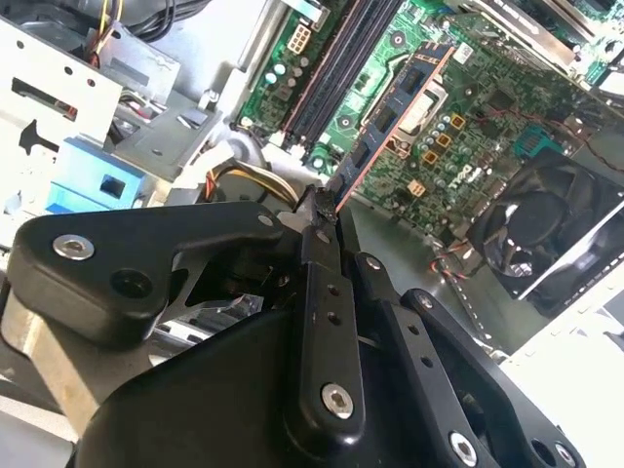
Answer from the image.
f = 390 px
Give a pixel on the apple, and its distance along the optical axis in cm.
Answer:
The camera can't see the apple from here.
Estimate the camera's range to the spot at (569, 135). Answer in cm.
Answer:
31.0 cm
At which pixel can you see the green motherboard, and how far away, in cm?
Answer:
(487, 116), 33.4 cm
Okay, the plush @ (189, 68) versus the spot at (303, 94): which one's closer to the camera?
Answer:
This photo doesn't show any plush.
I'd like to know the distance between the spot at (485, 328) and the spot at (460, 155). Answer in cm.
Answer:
15.5 cm
